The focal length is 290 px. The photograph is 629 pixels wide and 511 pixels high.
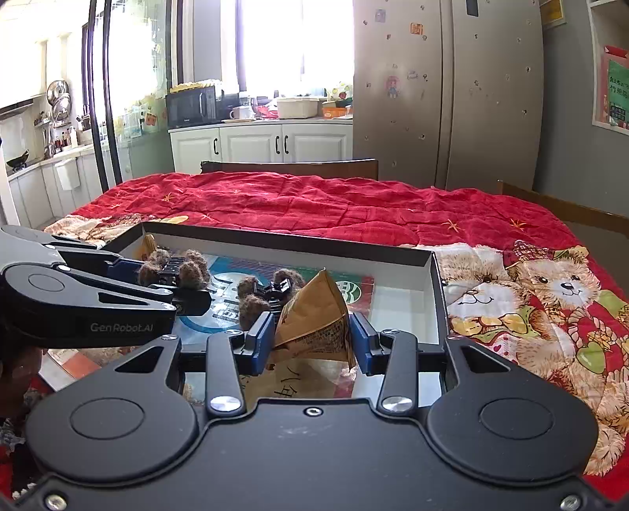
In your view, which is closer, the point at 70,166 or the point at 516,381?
the point at 516,381

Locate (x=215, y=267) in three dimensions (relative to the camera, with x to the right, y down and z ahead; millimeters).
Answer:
(-95, 20, 276)

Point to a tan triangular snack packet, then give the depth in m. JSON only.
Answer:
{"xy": [314, 318], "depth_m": 0.127}

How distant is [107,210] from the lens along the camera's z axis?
1.501ft

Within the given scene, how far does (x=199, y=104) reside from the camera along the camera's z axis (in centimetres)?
172.6

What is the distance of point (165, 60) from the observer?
1.762 metres

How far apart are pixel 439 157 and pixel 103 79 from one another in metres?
1.959

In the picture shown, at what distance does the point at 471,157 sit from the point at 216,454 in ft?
4.566

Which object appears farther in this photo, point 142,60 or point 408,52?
point 142,60

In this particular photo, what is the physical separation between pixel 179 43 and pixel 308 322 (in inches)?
102.25

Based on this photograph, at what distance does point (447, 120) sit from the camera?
1101mm

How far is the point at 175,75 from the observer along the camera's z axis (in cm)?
189.0

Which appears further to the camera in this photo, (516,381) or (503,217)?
(503,217)

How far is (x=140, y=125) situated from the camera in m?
1.702

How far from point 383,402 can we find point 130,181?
72.6 cm

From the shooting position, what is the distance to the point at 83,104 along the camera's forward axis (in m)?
2.449

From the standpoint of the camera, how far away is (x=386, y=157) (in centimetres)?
125.9

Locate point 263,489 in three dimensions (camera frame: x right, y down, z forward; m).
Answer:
(-0.008, 0.038, 0.034)
